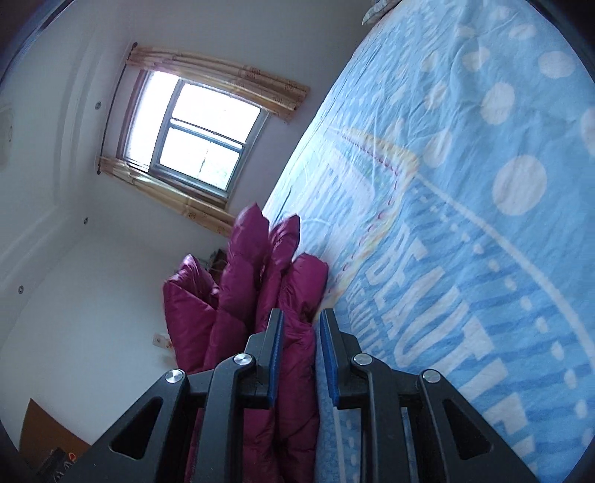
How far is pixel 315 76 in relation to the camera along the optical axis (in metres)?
1.37

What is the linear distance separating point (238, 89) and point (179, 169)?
1.02 metres

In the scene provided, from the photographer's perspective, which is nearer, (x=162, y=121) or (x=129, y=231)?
(x=162, y=121)

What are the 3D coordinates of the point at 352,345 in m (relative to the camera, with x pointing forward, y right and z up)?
(0.089, 0.022, -0.038)

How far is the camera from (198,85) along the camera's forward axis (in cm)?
144.9

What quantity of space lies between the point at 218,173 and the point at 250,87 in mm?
892

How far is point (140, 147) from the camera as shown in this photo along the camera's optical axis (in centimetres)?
173.7

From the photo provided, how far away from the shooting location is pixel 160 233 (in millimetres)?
2188

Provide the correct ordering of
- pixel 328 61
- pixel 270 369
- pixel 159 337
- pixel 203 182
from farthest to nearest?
pixel 203 182 > pixel 159 337 > pixel 328 61 > pixel 270 369

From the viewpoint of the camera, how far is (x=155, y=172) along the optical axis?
187.7cm

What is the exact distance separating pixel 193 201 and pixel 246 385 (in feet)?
7.08

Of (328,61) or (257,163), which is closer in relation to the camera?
(328,61)

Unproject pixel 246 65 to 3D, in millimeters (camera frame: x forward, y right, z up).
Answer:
(1288, -414, 1472)

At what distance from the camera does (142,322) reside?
171.5 cm

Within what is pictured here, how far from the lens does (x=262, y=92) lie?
1.38m

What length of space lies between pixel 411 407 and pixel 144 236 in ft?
9.29

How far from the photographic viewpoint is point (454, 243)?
0.10 m
